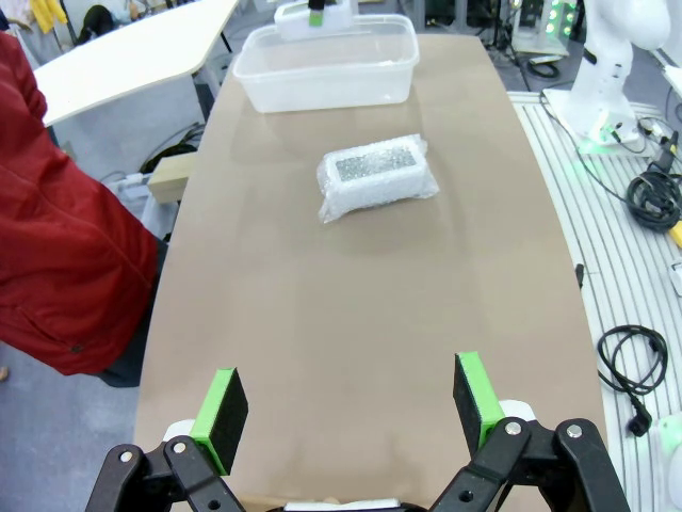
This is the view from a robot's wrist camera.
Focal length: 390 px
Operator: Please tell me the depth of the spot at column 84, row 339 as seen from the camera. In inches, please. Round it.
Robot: roughly 22in
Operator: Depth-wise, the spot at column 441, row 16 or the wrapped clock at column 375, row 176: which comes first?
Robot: the wrapped clock at column 375, row 176
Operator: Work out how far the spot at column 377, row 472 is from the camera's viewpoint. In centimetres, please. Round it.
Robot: roughly 38cm
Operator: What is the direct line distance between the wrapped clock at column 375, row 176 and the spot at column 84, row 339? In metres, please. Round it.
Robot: roughly 0.56m
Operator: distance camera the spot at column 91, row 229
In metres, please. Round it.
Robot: roughly 0.54m
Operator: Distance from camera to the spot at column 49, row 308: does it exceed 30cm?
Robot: yep
